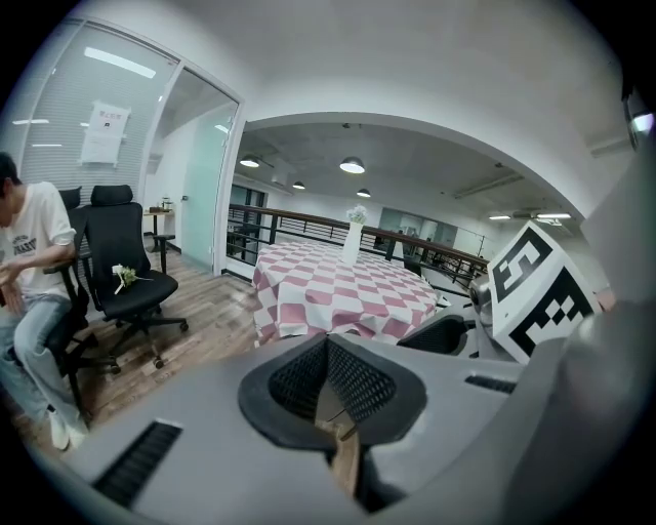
Depth comparison of the point at (408, 327) and the point at (329, 273): the farther is the point at (329, 273).
The camera sees the point at (311, 267) at a depth of 70 centimetres.
The photo places the point at (382, 146) at a depth of 342 centimetres.
